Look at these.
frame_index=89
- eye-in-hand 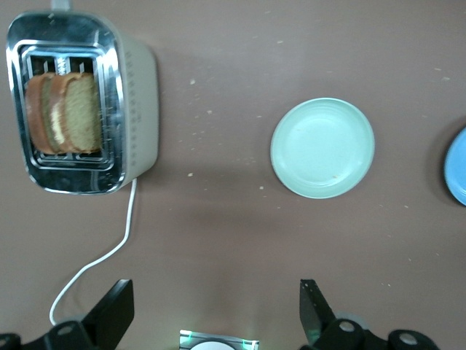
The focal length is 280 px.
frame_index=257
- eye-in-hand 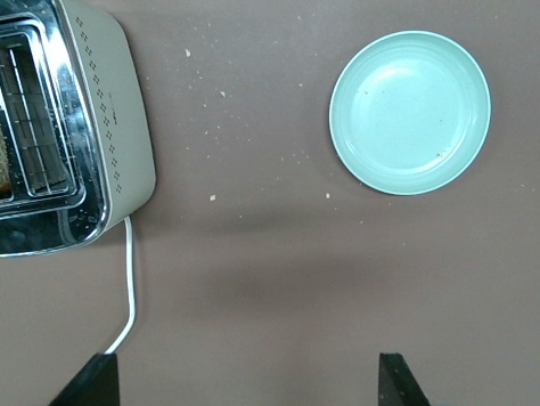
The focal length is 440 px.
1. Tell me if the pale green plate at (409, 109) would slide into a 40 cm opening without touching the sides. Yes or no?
Yes.
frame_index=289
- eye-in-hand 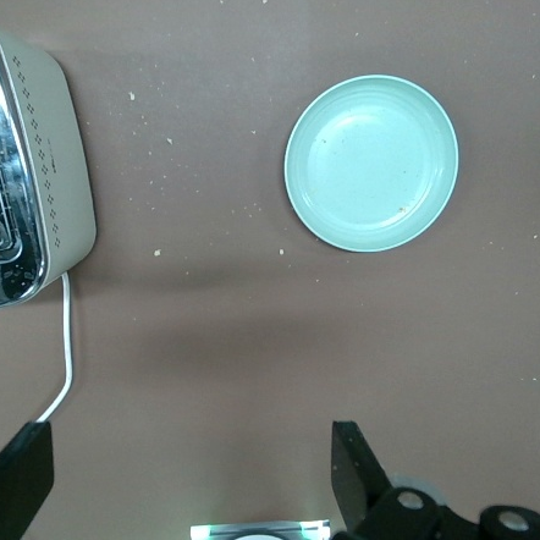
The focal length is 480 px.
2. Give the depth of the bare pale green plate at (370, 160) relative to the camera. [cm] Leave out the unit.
55.1
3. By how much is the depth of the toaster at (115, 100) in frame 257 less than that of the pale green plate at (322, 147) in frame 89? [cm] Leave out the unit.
11.6
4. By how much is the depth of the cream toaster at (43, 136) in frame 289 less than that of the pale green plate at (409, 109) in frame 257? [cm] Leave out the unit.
13.3
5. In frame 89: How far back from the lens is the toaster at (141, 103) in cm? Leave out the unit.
45.0
